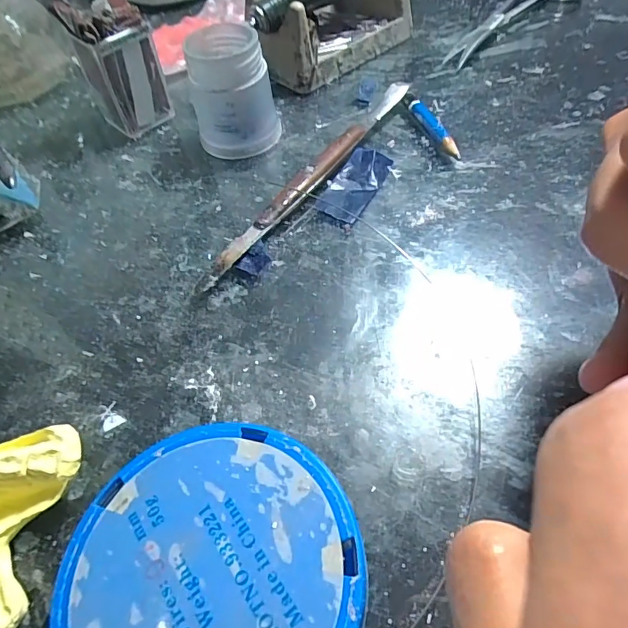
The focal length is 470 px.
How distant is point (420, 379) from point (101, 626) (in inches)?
4.61

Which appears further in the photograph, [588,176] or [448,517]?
[588,176]

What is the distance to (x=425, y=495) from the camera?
0.467ft

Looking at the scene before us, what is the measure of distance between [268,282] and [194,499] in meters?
0.094

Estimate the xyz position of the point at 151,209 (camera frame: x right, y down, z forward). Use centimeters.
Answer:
(-8.0, -5.2, 23.1)

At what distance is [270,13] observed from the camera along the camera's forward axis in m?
0.264

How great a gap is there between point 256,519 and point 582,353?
0.125m

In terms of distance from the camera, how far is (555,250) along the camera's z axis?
0.649 feet

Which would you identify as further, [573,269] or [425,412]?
[573,269]

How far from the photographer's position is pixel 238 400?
0.166 metres

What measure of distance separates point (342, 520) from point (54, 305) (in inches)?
5.96

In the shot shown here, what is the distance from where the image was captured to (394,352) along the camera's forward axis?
0.174 metres

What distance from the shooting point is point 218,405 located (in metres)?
0.165

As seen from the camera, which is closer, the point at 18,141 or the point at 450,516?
the point at 450,516

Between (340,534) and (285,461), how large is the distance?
0.083 feet

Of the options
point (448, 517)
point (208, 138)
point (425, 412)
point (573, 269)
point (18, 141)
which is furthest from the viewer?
point (18, 141)

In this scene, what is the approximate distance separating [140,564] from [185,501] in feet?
0.060

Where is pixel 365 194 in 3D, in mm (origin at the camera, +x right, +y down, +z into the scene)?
(25, -58, 225)

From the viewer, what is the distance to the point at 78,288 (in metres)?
0.204

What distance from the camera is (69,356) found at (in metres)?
0.182

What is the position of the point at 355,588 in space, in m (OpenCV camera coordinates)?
(0.010, 0.067, 0.113)

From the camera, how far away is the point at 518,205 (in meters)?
0.214

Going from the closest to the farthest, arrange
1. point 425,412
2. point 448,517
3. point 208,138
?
1. point 448,517
2. point 425,412
3. point 208,138
